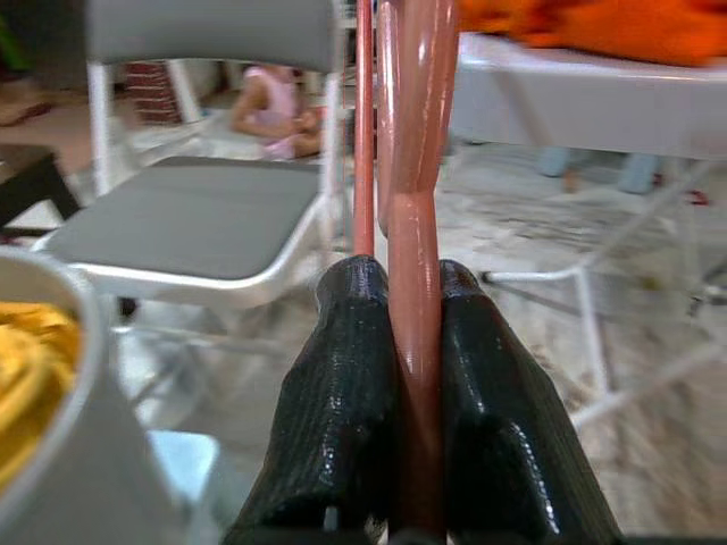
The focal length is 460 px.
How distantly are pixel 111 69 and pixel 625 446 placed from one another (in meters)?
1.16

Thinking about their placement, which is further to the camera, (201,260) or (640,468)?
(640,468)

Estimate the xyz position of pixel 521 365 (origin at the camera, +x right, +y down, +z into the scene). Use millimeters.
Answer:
(21, 13, 61)

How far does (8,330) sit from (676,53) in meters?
0.48

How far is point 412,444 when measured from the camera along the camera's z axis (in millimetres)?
64

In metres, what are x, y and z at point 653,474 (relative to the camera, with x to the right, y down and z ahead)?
(0.503, 0.360, 0.805)

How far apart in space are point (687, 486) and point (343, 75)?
89.6 cm

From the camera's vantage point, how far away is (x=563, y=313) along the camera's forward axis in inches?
42.10

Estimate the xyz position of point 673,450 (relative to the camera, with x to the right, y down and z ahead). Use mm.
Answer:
(554, 329, 832)

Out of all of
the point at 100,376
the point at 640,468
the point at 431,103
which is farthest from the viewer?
the point at 640,468

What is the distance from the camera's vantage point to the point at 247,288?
1.922 ft

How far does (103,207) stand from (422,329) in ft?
2.74

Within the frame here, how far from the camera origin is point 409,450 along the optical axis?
6.4 cm

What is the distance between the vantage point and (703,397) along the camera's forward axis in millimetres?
898

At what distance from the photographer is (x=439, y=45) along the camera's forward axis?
2.91 inches

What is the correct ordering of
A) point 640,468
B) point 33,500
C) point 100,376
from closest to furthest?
point 33,500, point 100,376, point 640,468

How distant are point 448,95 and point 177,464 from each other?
57.7 centimetres

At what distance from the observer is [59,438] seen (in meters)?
0.23

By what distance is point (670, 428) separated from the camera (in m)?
0.86

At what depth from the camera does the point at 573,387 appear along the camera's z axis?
92.3 centimetres

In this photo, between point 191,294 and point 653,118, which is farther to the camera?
point 191,294

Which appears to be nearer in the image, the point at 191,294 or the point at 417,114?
the point at 417,114
